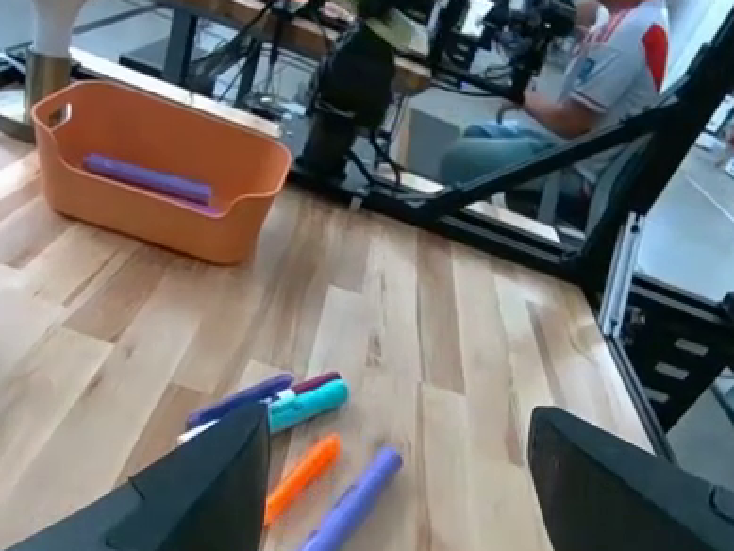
Which way should the end effector shift to line up with the purple marker at (344, 517), left or right? Use a full sentence.
To line up with the purple marker at (344, 517), the gripper must shift left.
how far up or down should you move the gripper, in its own frame, to line up on the purple marker at (344, 517)? (in cm) Use a full sentence.
The up/down offset of the purple marker at (344, 517) from the tool axis, in the gripper's frame, is 16.5 centimeters down.
Along the line the hand is pointing, how far ahead of the fingertips does the purple marker at (344, 517) lie? (in cm) Use a full sentence.
The approach depth from the fingertips to the purple marker at (344, 517) is about 19.7 centimeters.
